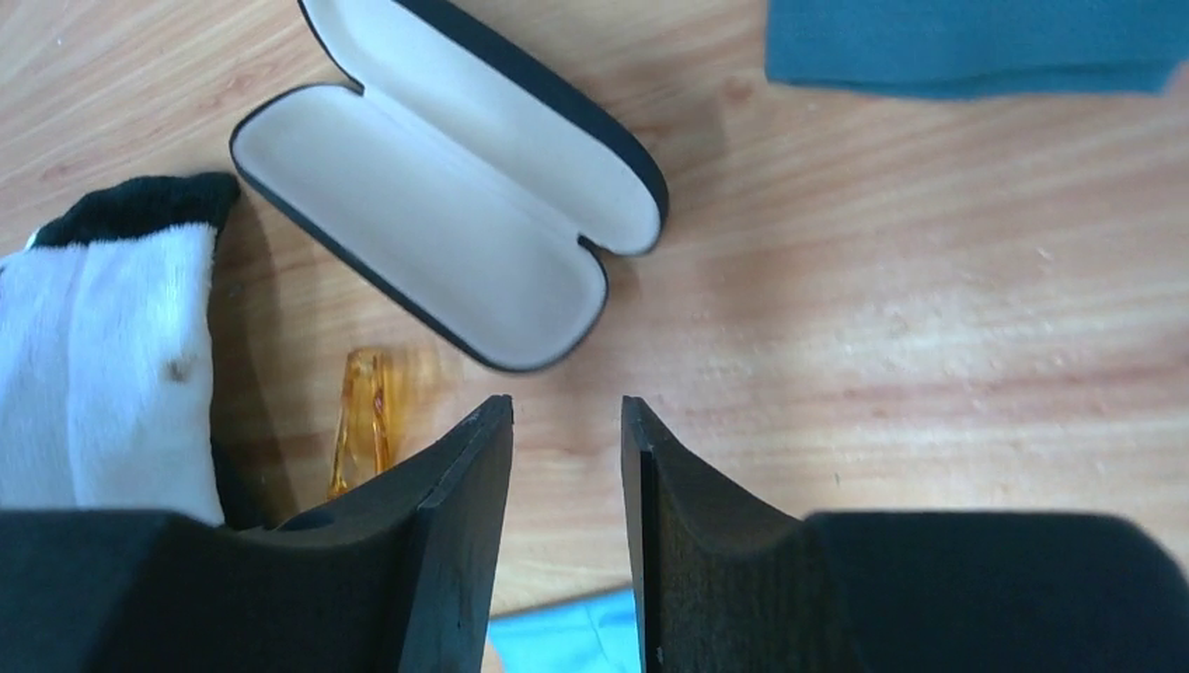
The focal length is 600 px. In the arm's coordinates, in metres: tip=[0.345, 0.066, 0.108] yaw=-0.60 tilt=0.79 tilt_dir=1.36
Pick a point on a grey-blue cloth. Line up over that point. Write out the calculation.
Grey-blue cloth: at (893, 48)
Spot straight below the gripper: (657, 351)
Gap right in the image ≈ 0.074 m
Gap up in the image ≈ 0.100 m
Image right, in the arm's axes = (cos(yaw), sin(yaw)) = (cos(-0.60), sin(-0.60)) = (0.825, -0.565)
Image up, in the arm's axes = (-sin(yaw), cos(yaw)) = (0.565, 0.825)
Move = gap right * image right + gap up * image up = 0.074 * (0.825, -0.565) + 0.100 * (0.565, 0.825) = (0.118, 0.041) m
Target = tip + move = (0.345, 0.066) + (0.118, 0.041) = (0.463, 0.107) m
Length of the move = sqrt(0.118^2 + 0.041^2) = 0.125 m
Already lined up (within 0.02 m)? 0.125 >= 0.02, so no
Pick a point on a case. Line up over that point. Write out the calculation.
Case: at (456, 171)
Spot straight below the gripper: (657, 351)
Gap right in the image ≈ -0.079 m
Gap up in the image ≈ 0.070 m
Image right, in the arm's axes = (cos(yaw), sin(yaw)) = (cos(-0.60), sin(-0.60)) = (0.825, -0.565)
Image up, in the arm's axes = (-sin(yaw), cos(yaw)) = (0.565, 0.825)
Move = gap right * image right + gap up * image up = -0.079 * (0.825, -0.565) + 0.070 * (0.565, 0.825) = (-0.026, 0.102) m
Target = tip + move = (0.345, 0.066) + (-0.026, 0.102) = (0.319, 0.168) m
Length of the move = sqrt((-0.026)^2 + 0.102^2) = 0.105 m
Already lined up (within 0.02 m)? 0.105 >= 0.02, so no
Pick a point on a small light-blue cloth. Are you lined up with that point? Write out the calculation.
Small light-blue cloth: at (575, 637)
Spot straight below the gripper: (657, 351)
Gap right in the image ≈ -0.036 m
Gap up in the image ≈ -0.133 m
Image right, in the arm's axes = (cos(yaw), sin(yaw)) = (cos(-0.60), sin(-0.60)) = (0.825, -0.565)
Image up, in the arm's axes = (-sin(yaw), cos(yaw)) = (0.565, 0.825)
Move = gap right * image right + gap up * image up = -0.036 * (0.825, -0.565) + (-0.133) * (0.565, 0.825) = (-0.105, -0.089) m
Target = tip + move = (0.345, 0.066) + (-0.105, -0.089) = (0.240, -0.023) m
Length of the move = sqrt((-0.105)^2 + (-0.089)^2) = 0.138 m
Lined up (within 0.02 m)? 0.138 >= 0.02, so no
